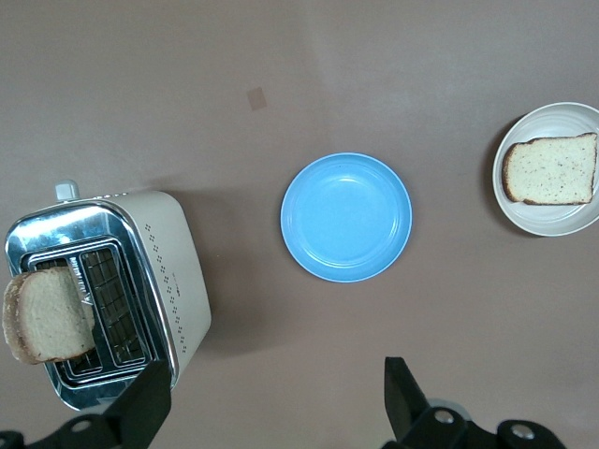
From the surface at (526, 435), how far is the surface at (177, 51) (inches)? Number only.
23.4
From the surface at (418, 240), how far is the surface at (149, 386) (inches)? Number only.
20.2
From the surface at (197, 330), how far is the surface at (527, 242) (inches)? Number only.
20.9
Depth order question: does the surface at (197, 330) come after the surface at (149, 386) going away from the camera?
Yes.
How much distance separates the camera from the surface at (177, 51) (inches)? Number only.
21.1
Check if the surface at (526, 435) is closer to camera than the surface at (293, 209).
Yes.
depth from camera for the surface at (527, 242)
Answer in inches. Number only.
22.9
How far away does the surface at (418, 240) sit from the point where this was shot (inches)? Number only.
22.9
